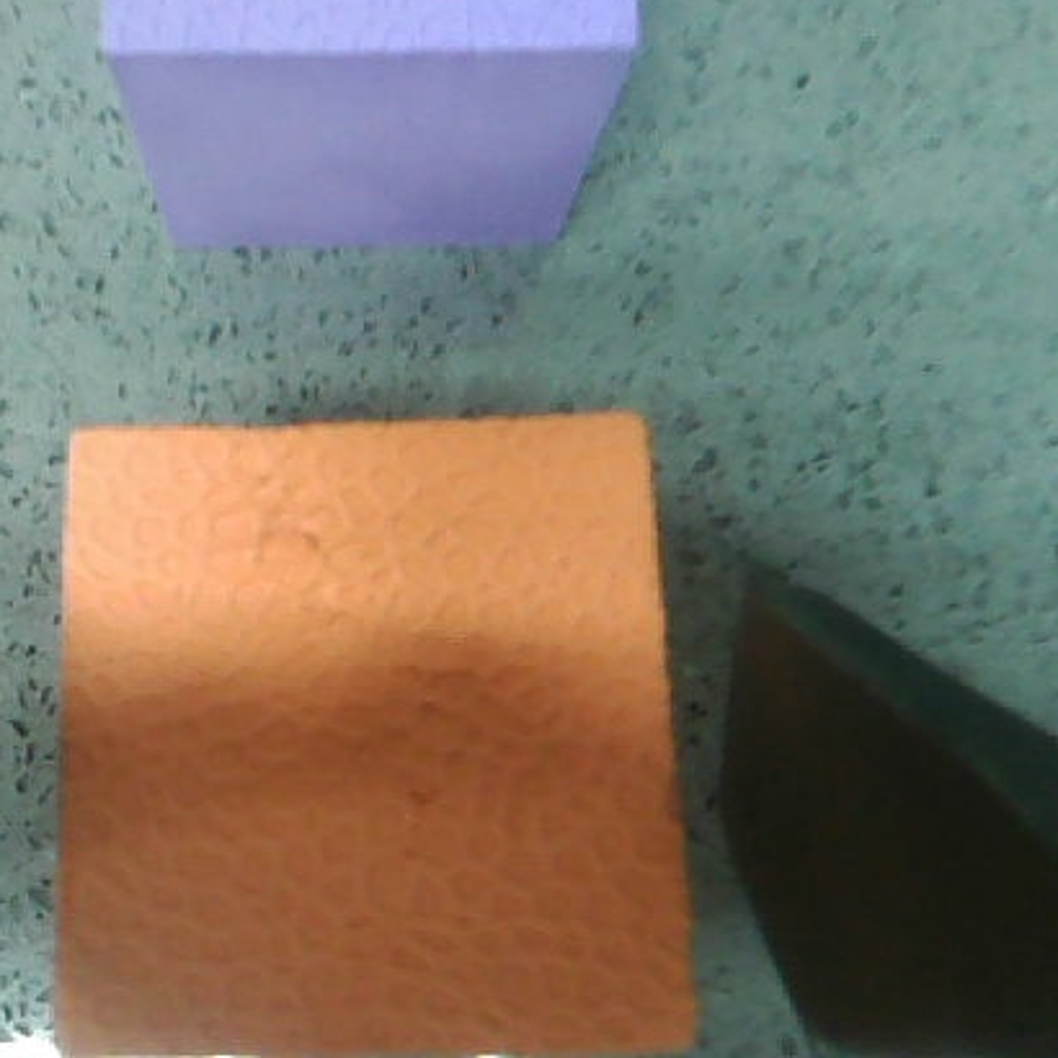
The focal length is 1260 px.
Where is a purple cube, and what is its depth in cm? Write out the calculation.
Location: (367, 27)
Edge pixels: (104, 33), (638, 33)
Apparent size = 638 − 104 = 534 px
True size ≈ 6.0 cm
Depth = focal length × true size / apparent size = 1260 × 6.0 / 534 = 14.2 cm
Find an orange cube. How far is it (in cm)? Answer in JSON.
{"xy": [367, 723], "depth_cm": 12.2}
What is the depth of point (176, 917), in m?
0.12
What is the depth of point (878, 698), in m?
0.09
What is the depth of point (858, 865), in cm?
8.8
